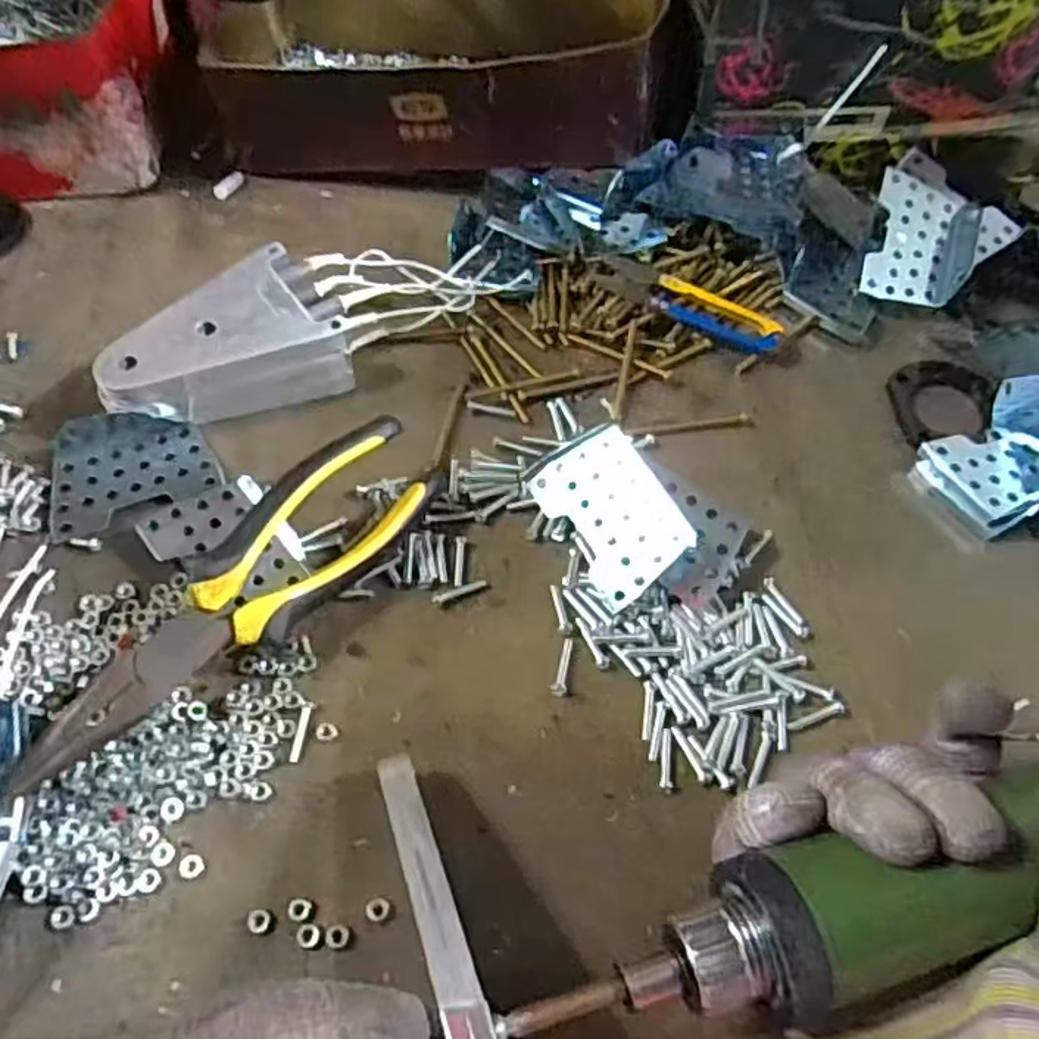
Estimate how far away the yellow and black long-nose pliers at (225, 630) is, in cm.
31.3
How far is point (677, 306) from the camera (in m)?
0.408
